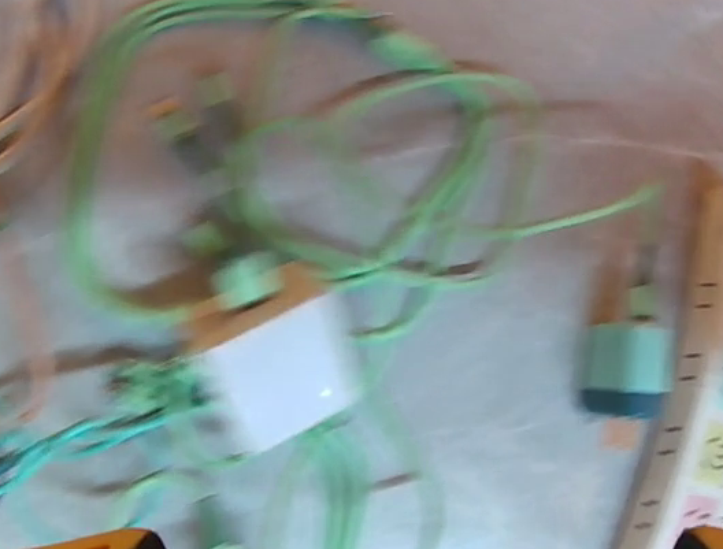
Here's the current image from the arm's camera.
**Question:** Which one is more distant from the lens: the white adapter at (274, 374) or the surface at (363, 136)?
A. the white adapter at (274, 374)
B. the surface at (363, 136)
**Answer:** B

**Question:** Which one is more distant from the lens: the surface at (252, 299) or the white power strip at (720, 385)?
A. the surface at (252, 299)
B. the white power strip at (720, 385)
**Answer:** B

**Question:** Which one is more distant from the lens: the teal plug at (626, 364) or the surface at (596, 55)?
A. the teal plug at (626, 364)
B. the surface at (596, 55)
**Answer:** B

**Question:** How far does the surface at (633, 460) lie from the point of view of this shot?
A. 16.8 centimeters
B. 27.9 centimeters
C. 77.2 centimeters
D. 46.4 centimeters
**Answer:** B

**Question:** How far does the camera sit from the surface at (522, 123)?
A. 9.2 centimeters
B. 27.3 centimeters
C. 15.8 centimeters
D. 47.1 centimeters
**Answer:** B

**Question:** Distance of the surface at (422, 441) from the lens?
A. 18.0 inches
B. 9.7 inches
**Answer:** B

